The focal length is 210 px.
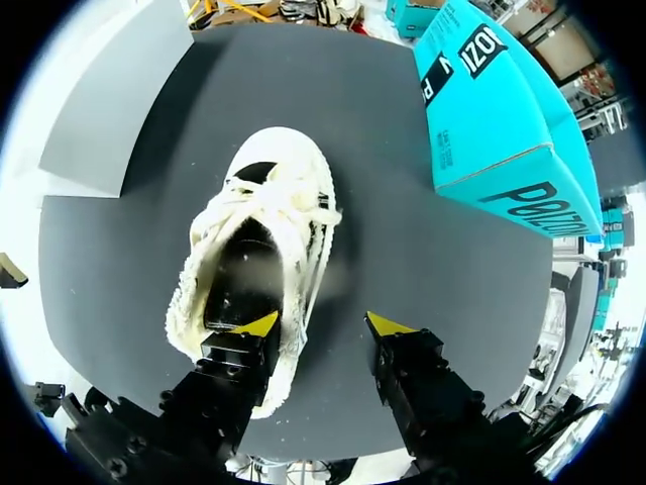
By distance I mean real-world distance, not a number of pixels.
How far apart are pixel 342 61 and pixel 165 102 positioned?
0.251 m

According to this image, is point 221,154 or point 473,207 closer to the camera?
point 221,154

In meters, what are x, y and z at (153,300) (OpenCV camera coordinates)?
(-0.187, 0.068, 0.174)

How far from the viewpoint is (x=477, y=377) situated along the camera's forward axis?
22.4 cm

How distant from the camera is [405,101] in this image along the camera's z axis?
0.737ft

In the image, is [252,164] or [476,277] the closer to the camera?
[252,164]

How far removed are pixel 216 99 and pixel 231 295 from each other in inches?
9.10

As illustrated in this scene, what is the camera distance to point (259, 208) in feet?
0.376

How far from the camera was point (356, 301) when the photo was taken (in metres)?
0.203

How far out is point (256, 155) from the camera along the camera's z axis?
0.469ft

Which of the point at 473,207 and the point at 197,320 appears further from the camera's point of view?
the point at 473,207

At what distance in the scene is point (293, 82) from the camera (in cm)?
20.7

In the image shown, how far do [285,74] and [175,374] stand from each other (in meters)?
0.394

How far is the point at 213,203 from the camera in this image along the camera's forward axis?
11.5cm

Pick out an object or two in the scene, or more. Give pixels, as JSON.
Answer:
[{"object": "turquoise cardboard shoebox", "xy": [495, 112]}]

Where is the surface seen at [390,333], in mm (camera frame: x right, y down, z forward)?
(32, 45, 91)

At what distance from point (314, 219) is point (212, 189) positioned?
12.9cm

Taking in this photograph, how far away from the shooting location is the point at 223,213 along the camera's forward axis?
11.1cm
